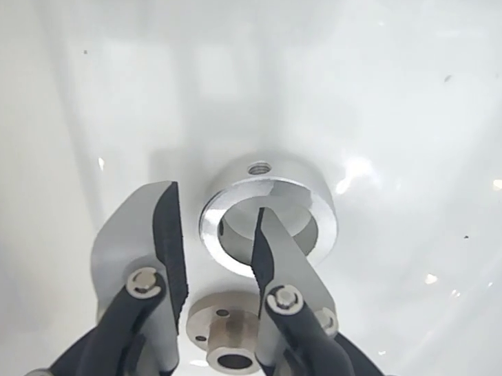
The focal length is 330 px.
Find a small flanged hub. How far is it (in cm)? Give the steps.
Position in the image: (224, 333)
Edges: (221, 291), (222, 372)
Size in pixels = √((222 − 221)² + (372 − 291)²) = 81 px
True size ≈ 4.4 cm
Distance = focal length × true size / size in pixels = 330 × 4.4 / 81 = 17.9 cm
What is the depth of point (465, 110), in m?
0.101
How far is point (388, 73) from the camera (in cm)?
9.7
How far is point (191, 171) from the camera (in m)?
0.127
